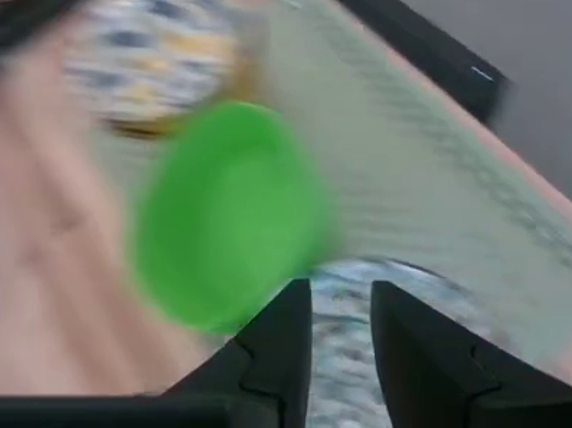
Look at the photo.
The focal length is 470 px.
- With 12 o'clock as straight ahead, which is closer to the direction of the pale green perforated rack at (443,212) for a viewer at the camera looking where it looks: 9 o'clock or 3 o'clock?
A) 9 o'clock
B) 3 o'clock
- B
- If a pan meant to centre the pale green perforated rack at (443,212) went the wrong way, which edge of the view would the pale green perforated rack at (443,212) drift toward, right or left?
A) left
B) right
- B
